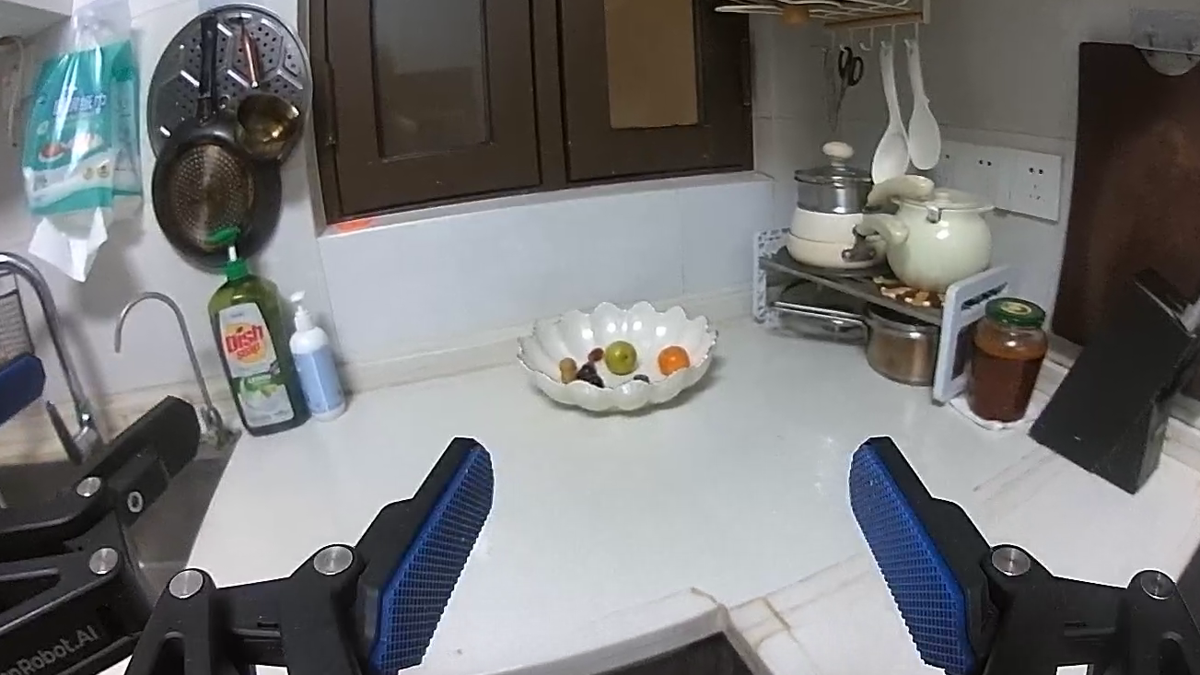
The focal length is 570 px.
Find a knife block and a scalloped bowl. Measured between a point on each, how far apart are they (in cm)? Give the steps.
Knife block: pixel (1105, 416), depth ≈ 47.7 cm
Scalloped bowl: pixel (573, 333), depth ≈ 87.7 cm
Gap across the image ≈ 63.3 cm
Depth gap = 87.7 − 47.7 = 40.0 cm
Total distance = √(gap across the image² + depth gap²) = √(63.3² + 40.0²) = 74.9 cm
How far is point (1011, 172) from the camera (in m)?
0.689
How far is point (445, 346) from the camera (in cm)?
83.5
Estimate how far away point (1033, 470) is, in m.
0.525
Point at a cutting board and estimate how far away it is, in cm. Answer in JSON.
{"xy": [1147, 175], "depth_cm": 48.0}
